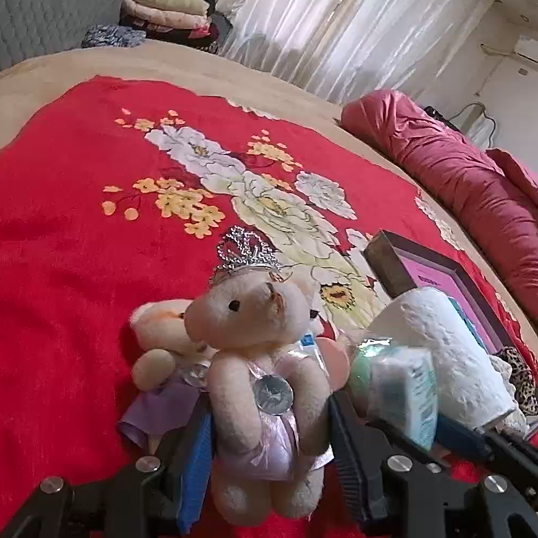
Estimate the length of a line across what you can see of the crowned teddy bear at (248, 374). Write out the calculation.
Real span: about 4.4 cm
Opposite edges: (207, 381), (322, 364)
Apparent span = sqrt((322 - 207)^2 + (381 - 364)^2) = 116 px
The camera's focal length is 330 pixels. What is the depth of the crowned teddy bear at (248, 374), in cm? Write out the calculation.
Depth = focal length * real span / apparent span = 330 * 4.4 / 116 = 12.5 cm
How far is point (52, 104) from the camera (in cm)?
32.2
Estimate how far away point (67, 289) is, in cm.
17.6
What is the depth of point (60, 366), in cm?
14.7
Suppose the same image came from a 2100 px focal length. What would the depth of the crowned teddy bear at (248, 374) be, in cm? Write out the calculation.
Depth = focal length * real span / apparent span = 2100 * 4.4 / 116 = 79.7 cm
